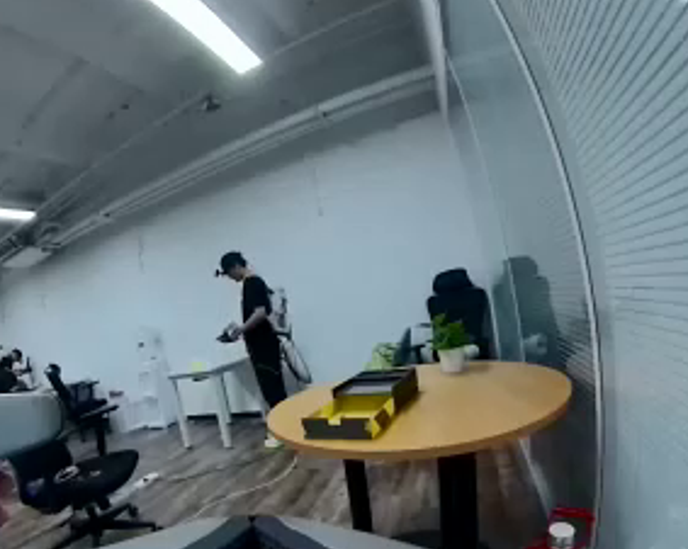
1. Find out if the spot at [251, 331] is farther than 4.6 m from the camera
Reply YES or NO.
NO
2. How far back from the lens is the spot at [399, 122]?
It's about 3.44 m away.
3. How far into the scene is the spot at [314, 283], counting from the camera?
Close to 3.63 m.
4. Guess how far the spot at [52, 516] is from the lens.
Close to 1.66 m.
